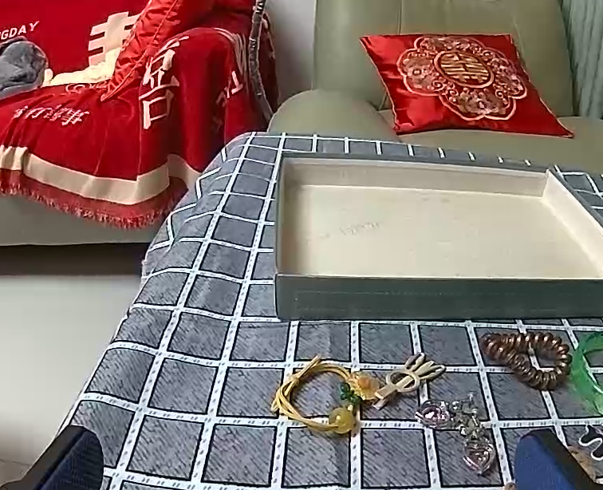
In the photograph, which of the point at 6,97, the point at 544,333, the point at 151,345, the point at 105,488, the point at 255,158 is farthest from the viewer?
the point at 6,97

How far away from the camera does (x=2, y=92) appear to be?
3.921 ft

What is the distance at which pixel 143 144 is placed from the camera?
94.4 cm

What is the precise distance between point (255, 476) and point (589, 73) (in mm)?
1527

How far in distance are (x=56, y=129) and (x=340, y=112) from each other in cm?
63.5

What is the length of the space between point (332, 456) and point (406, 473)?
0.038m

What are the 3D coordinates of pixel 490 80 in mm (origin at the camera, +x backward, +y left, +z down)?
(-1038, -433, -388)

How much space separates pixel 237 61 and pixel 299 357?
0.816 meters

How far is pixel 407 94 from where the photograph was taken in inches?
40.94

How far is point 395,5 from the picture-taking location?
48.69 inches

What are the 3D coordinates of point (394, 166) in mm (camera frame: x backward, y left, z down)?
(-483, -92, -79)

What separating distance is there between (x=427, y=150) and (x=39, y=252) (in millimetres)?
1244

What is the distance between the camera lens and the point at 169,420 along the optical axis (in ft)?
0.810

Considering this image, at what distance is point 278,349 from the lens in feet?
0.975

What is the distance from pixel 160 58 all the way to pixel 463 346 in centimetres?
85.5

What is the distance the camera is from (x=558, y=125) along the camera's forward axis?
1.004 m

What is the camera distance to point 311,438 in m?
0.238

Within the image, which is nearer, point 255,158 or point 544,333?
point 544,333

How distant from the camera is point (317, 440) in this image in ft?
0.776

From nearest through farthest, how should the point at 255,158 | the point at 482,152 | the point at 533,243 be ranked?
1. the point at 533,243
2. the point at 255,158
3. the point at 482,152

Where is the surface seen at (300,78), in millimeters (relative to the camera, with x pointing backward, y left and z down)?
(-1794, 5, -631)

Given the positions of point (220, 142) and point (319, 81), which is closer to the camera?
point (220, 142)

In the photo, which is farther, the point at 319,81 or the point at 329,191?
the point at 319,81
